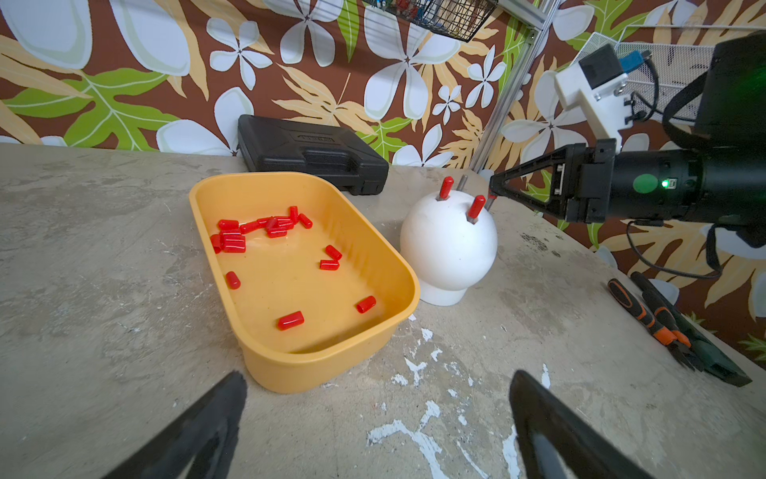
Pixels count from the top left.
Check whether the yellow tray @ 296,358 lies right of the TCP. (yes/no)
No.
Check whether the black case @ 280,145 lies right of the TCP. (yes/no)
No.
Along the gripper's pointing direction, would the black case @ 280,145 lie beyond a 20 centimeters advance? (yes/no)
Yes.
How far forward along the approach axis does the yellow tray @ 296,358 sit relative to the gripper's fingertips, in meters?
Roughly 0.055 meters.
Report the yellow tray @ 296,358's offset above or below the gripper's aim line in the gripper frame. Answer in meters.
Down: 0.052 meters.
